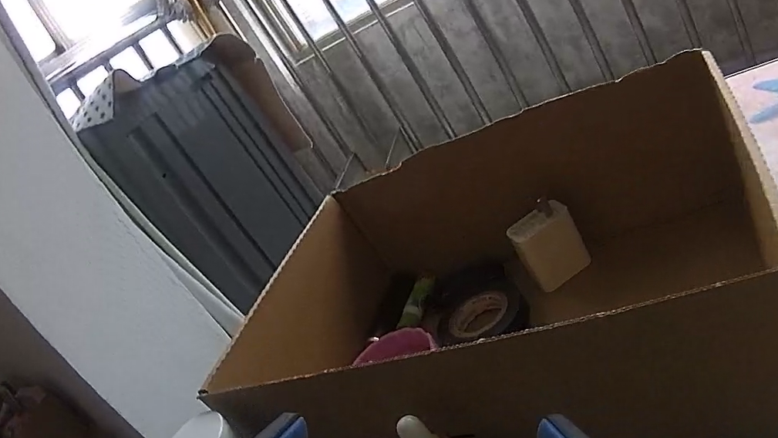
Is the white charger plug @ (548, 246) thinner than 80 mm across? Answer in JSON.
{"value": true}
With respect to the picture, does the railing @ (567, 11) head down or up to reach the white charger plug @ (548, 246)? Answer in JSON.
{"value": "down"}
Which way does the railing @ (567, 11) need to move relative to the camera to reach the white charger plug @ (548, 246), farther or closer? Answer in JSON.
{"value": "closer"}
left or right: which way should the railing @ (567, 11) move to be centred horizontally in the shot? Answer in JSON.
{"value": "left"}
